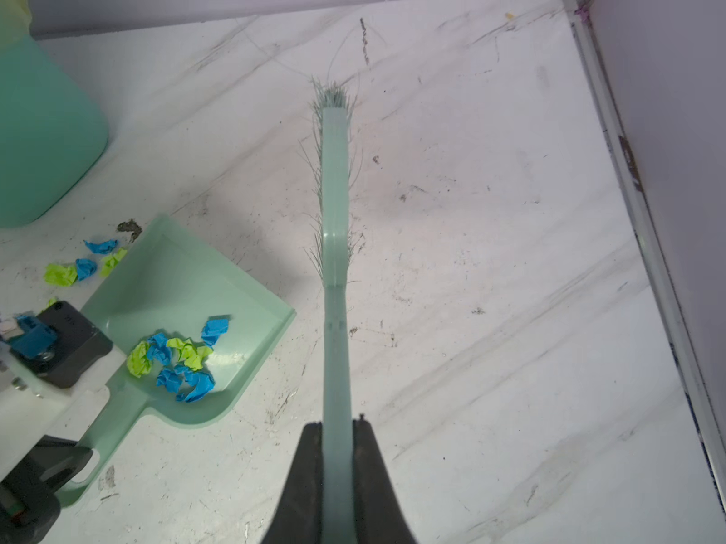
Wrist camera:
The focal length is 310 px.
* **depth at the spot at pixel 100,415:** 22.3 centimetres
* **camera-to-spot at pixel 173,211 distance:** 34.2 centimetres
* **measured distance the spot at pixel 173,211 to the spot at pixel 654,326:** 54.8 centimetres
